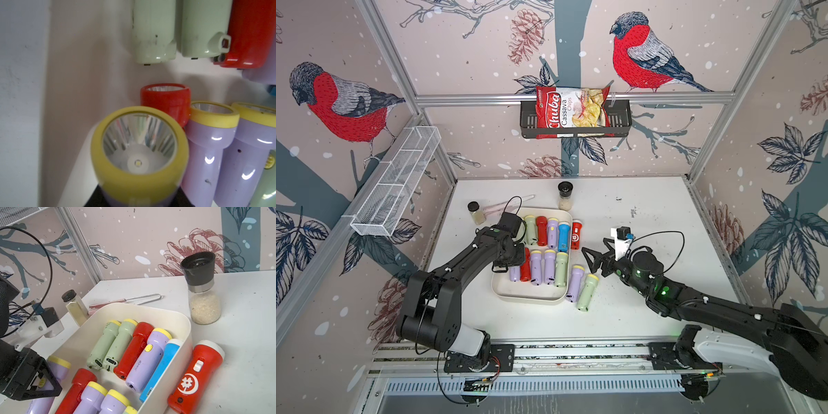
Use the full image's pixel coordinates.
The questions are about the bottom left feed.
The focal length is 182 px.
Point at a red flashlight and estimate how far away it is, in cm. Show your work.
Location: (196, 379)
Edge pixels: (177, 412), (215, 342)
Span in pixels = sqrt((215 - 177)^2 + (412 - 342)^2) = 80 px
True span: about 11.7 cm
Depth = focal length * true span / span in pixels = 182 * 11.7 / 80 = 26.6 cm
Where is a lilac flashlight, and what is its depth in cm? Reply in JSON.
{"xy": [37, 411], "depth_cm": 32.6}
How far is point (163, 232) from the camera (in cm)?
57.7
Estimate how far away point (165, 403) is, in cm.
27.4
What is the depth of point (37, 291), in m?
0.686
